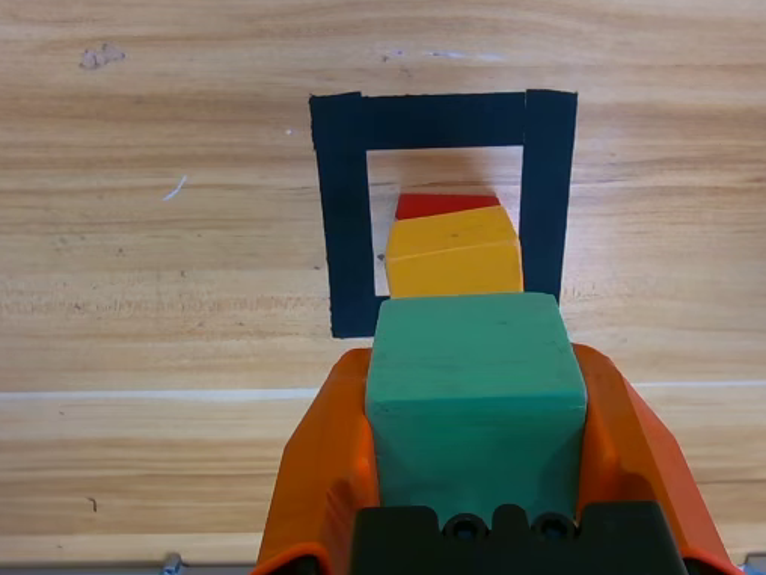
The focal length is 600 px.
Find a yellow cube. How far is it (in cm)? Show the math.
Pixel: (456, 254)
Edge pixels: (386, 255), (520, 248)
Apparent size = √((520 - 386)² + (255 - 248)²) = 134 px
Actual size ≈ 3.9 cm
Depth = focal length · actual size / apparent size = 600 · 3.9 / 134 = 17.5 cm
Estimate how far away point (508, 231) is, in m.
0.178
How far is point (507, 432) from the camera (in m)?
0.113
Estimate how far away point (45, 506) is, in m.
0.315
